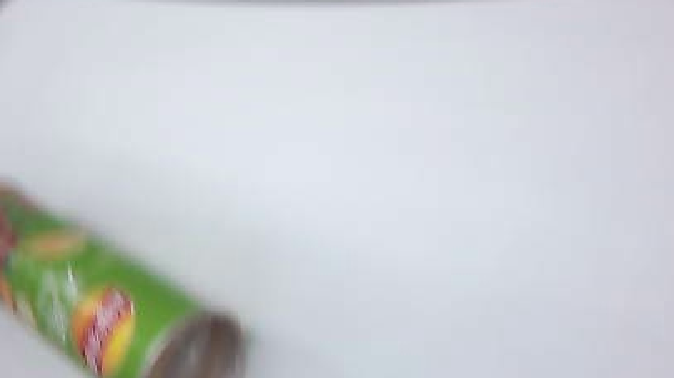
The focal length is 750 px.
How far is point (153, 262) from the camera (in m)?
0.48
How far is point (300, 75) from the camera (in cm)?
51.6
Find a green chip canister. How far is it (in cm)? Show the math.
Pixel: (163, 352)
Opposite edges: (52, 340), (121, 252)
Size in pixels = sqrt((121 - 52)^2 + (340 - 252)^2) = 112 px
Physical size: about 5.7 cm
Distance = focal length * physical size / size in pixels = 750 * 5.7 / 112 = 38.2 cm
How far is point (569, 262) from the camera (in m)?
0.37
